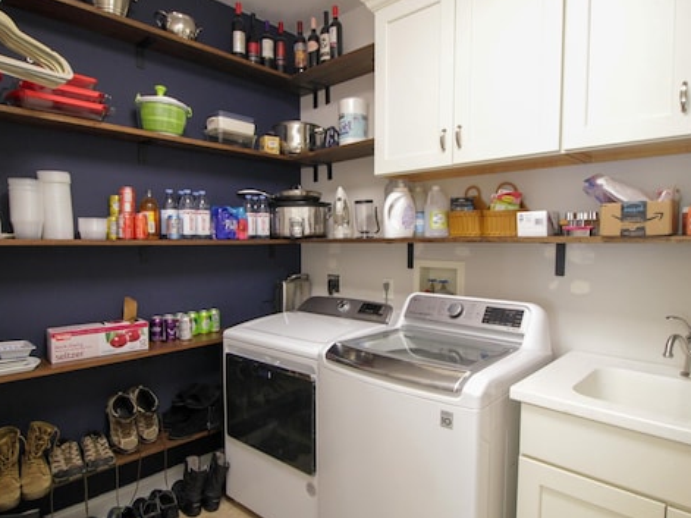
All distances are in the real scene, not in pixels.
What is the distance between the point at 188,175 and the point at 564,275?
1902 millimetres

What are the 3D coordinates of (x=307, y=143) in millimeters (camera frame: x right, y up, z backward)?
(-225, 672, -2517)

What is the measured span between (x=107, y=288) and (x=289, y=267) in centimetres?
113

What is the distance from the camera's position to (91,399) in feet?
6.56

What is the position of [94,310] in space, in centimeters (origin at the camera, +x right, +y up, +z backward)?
(-119, -25, -200)

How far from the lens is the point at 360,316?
2.19 meters

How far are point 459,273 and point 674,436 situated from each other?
3.71ft

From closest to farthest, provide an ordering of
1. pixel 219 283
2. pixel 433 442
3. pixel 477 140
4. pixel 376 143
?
1. pixel 433 442
2. pixel 477 140
3. pixel 376 143
4. pixel 219 283

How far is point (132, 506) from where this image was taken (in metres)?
2.02

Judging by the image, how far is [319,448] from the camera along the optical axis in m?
1.71

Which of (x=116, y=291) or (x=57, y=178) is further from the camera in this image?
(x=116, y=291)

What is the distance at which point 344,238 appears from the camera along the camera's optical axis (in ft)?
7.52

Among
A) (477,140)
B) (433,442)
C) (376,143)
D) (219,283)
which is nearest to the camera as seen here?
(433,442)

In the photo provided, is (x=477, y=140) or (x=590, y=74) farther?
(x=477, y=140)

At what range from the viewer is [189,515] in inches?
81.5

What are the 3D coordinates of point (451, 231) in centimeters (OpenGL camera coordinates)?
(47, 12, -193)

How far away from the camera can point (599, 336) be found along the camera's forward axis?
1686mm

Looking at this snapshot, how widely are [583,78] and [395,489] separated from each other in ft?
4.86

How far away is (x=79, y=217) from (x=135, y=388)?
861mm

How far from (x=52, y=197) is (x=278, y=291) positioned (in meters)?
1.29

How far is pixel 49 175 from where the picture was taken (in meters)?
1.70

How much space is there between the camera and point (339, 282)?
2.64 metres

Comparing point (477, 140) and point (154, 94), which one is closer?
point (477, 140)
